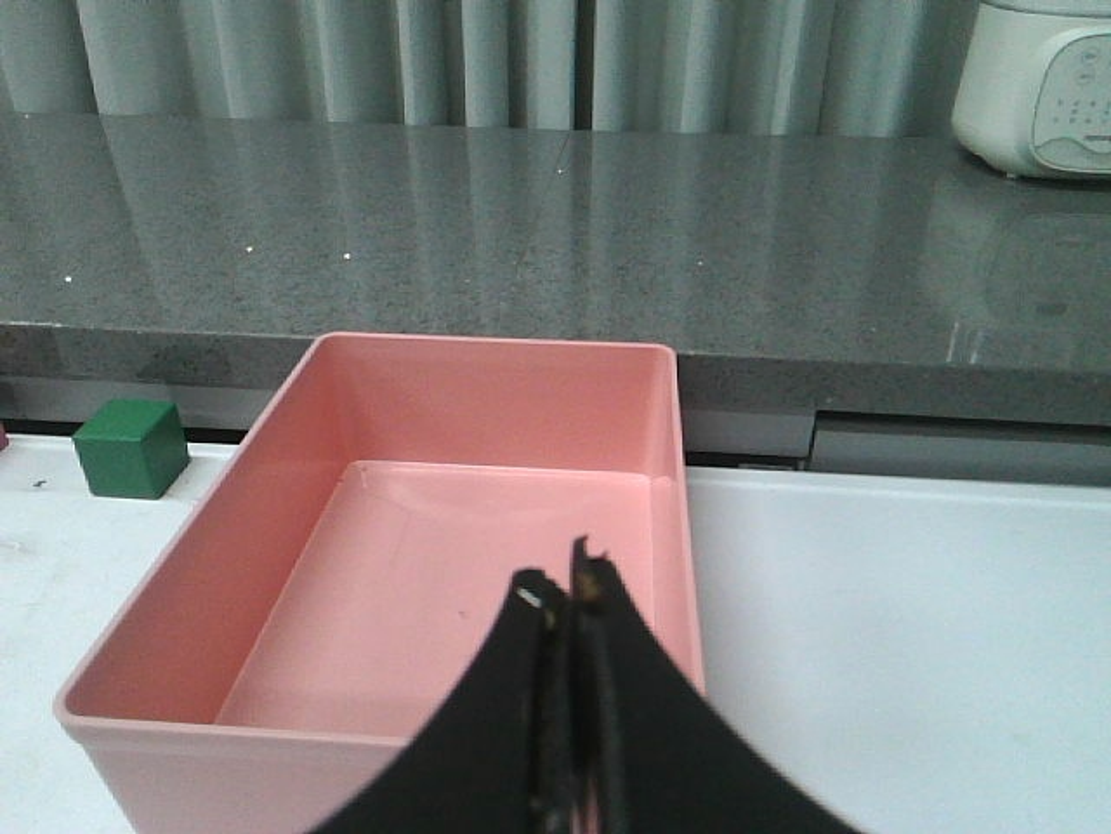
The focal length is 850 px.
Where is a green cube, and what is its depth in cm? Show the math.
Pixel: (132, 452)
Edges: (131, 400), (131, 496)
Size in the image = 496 - 400 = 96 px
True size: about 6.7 cm
Distance = focal length * true size / size in the image = 850 * 6.7 / 96 = 59.3 cm
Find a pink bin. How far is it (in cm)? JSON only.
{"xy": [322, 600], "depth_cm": 49.9}
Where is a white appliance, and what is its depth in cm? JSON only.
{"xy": [1032, 112], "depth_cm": 86.1}
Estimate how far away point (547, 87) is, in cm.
112.1
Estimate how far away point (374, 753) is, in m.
0.305
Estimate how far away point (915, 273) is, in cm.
70.6
